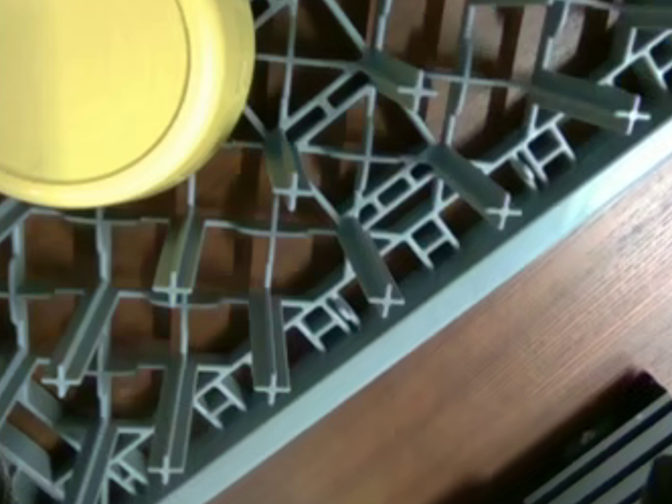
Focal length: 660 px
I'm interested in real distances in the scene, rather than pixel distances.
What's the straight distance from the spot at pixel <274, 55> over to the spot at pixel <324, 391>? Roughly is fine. Around 16 centimeters.
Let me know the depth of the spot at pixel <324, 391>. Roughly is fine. The camera is 32 centimeters from the spot at pixel <324, 391>.
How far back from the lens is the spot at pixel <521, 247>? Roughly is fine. It's roughly 31 centimeters from the lens.
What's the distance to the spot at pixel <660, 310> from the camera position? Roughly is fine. About 37 centimeters.
